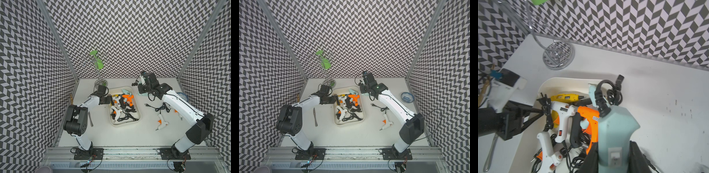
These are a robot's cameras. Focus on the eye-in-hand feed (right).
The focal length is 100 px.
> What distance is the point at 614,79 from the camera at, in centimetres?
The depth is 41.0cm.
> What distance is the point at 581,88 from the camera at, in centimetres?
The depth is 37.8cm.
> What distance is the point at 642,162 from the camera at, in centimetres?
The depth is 6.0cm.
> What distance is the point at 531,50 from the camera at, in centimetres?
The depth is 55.4cm.
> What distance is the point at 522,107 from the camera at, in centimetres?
The depth is 26.7cm.
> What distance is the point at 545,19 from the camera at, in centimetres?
The depth is 51.0cm.
